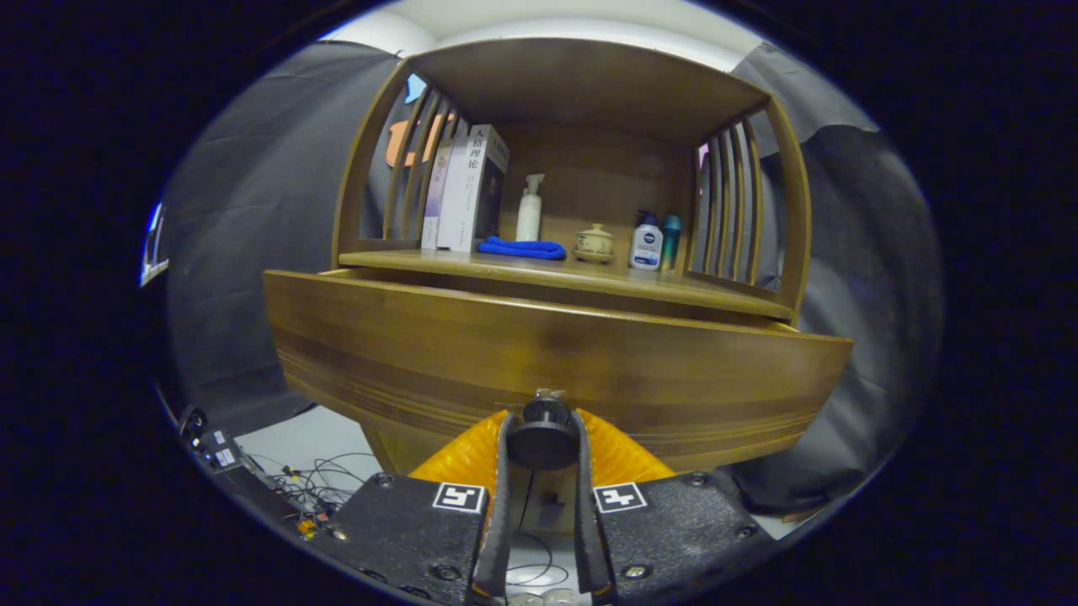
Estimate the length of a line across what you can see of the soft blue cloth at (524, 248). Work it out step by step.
True size: about 14.0 cm
Edges: (480, 244), (565, 252)
Size in the image = sqrt((565 - 480)^2 + (252 - 244)^2) = 85 px
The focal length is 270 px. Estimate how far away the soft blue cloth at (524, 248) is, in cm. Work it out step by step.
Distance from the camera = focal length * true size / size in the image = 270 * 14.0 / 85 = 44.5 cm
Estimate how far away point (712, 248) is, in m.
0.432
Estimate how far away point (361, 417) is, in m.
0.162
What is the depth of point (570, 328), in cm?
13.9
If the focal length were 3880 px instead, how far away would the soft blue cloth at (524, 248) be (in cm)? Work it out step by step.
Distance from the camera = focal length * true size / size in the image = 3880 * 14.0 / 85 = 639.1 cm
